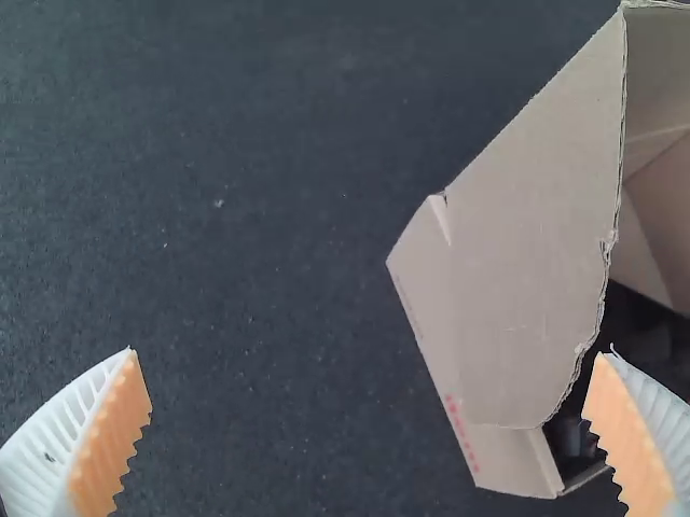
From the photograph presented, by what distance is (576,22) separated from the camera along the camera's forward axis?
1.311 ft

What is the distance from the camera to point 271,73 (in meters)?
0.334

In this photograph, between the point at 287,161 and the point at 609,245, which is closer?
the point at 609,245

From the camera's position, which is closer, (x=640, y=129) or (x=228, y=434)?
(x=640, y=129)

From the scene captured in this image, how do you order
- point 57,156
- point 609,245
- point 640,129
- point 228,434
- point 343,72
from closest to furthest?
point 609,245, point 640,129, point 228,434, point 57,156, point 343,72

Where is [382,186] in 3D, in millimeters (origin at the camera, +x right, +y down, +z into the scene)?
(6, -45, 324)

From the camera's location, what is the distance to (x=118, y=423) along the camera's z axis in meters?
0.108

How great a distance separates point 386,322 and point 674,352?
146mm

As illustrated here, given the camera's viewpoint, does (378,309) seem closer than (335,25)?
Yes

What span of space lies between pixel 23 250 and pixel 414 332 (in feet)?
0.721

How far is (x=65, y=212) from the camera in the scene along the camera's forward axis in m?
0.287

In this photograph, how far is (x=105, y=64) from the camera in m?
0.317

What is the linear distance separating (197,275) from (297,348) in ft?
0.206

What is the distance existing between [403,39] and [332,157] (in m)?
0.103

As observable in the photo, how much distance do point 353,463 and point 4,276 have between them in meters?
0.215

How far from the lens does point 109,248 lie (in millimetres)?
286

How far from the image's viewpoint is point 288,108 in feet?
1.079

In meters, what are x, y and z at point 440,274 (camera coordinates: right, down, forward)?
(0.027, 0.002, 0.237)

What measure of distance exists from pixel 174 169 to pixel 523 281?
0.214m

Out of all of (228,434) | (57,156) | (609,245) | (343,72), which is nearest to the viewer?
(609,245)

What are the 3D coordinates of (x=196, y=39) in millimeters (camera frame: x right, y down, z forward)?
(-110, -144, 333)

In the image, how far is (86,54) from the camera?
317 mm

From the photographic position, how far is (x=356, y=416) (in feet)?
0.936
